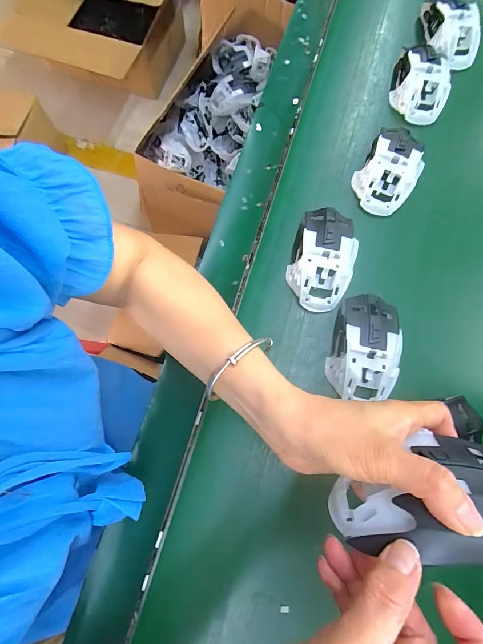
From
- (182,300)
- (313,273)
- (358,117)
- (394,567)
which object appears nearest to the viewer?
(394,567)

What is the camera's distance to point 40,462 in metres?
0.199

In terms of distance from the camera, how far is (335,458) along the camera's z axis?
0.189 metres

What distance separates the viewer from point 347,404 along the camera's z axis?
8.40 inches

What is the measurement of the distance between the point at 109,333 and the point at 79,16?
3.879 ft

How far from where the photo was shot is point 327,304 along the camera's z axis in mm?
342

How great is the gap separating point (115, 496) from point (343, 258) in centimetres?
29.5

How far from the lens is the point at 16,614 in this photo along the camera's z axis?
0.619ft

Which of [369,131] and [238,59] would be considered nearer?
[369,131]

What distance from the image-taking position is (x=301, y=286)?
1.118 ft

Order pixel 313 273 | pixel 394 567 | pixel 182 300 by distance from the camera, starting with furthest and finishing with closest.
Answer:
pixel 313 273 → pixel 182 300 → pixel 394 567

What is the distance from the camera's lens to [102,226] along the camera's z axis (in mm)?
229

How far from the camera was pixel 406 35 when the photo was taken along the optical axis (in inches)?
18.12

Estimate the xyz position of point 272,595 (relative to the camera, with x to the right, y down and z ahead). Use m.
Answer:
(0.027, 0.242, 0.286)

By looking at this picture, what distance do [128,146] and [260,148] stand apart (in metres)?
1.091

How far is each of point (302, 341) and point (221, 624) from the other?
0.261 m

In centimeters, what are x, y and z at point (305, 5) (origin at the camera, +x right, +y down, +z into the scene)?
(9.2, -45.2, 46.0)

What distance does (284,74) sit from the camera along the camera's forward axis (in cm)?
42.9

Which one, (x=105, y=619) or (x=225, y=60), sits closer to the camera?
(x=105, y=619)

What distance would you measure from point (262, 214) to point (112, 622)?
1.381ft

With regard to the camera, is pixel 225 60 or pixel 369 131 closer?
pixel 369 131

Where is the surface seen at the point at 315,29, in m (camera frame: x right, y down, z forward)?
(0.103, -0.407, 0.448)

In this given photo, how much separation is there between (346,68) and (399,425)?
47.4 cm
